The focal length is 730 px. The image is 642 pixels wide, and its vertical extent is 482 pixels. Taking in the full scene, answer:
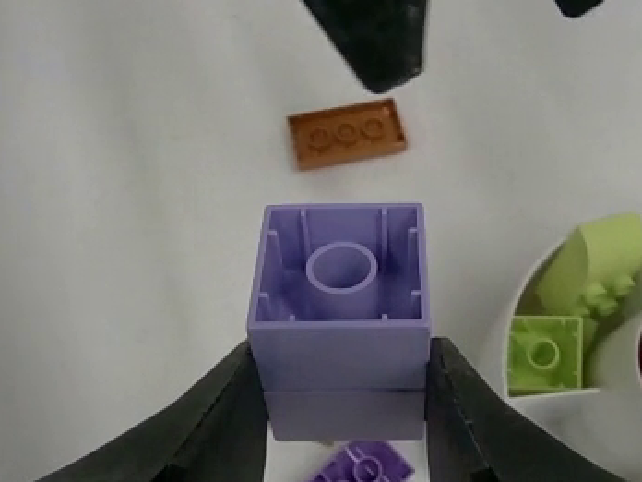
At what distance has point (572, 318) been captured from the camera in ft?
0.972

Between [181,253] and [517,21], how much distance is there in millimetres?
257

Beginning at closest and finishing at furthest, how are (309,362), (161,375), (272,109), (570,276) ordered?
(309,362) < (570,276) < (161,375) < (272,109)

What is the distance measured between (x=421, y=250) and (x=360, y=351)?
0.023 metres

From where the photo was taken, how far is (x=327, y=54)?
0.451 meters

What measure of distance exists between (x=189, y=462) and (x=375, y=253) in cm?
7.2

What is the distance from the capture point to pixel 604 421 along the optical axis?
28.3cm

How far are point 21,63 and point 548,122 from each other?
316mm

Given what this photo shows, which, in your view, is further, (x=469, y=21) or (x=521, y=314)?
(x=469, y=21)

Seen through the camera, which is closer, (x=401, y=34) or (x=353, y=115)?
(x=401, y=34)

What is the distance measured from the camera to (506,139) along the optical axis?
0.427 metres

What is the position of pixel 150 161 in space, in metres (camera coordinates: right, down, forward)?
(-0.096, -0.045, 0.421)

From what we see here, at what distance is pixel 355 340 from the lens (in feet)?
0.418

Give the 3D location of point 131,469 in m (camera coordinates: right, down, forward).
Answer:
(-0.022, 0.026, 0.085)

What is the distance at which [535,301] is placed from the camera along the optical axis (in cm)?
31.7

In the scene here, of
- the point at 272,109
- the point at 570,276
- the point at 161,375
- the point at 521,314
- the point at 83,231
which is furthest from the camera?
the point at 272,109

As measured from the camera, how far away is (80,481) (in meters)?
0.082

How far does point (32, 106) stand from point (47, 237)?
0.085 meters

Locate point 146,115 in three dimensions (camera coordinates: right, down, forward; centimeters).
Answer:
(-10.0, -7.3, 43.3)

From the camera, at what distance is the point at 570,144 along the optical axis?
426 millimetres

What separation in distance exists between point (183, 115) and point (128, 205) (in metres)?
0.064

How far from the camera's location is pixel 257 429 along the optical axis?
12.9 cm

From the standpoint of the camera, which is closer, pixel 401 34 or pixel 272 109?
pixel 401 34
